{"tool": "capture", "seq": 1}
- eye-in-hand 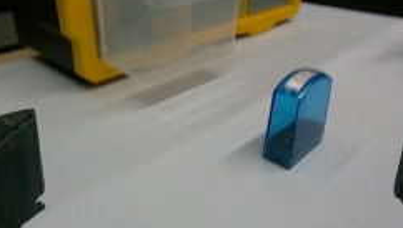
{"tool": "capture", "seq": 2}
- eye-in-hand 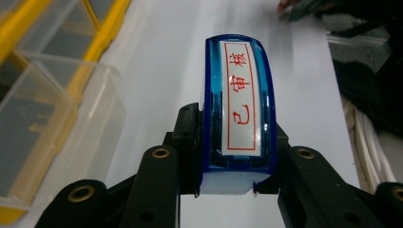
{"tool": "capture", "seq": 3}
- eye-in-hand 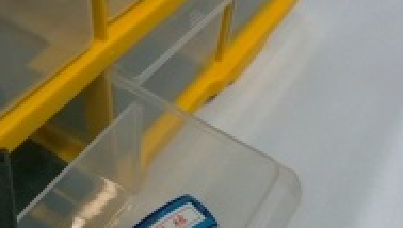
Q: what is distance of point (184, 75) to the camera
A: Roughly 11.6 inches
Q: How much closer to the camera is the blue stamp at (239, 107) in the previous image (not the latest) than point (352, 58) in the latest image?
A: 12.7 inches
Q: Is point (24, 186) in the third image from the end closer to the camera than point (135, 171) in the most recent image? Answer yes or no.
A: Yes
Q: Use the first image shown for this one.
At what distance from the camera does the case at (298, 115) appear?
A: Roughly 9.0 inches
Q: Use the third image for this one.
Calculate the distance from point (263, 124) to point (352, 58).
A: Roughly 4.6 inches
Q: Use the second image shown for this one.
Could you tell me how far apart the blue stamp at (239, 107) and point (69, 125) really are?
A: Roughly 9.7 inches
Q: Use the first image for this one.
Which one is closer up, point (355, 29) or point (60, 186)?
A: Point (60, 186)
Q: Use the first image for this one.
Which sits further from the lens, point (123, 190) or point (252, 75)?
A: Point (252, 75)
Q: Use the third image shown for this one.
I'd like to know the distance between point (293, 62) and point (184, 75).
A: Roughly 4.8 inches
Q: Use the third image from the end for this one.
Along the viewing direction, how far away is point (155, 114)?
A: Roughly 12.3 inches
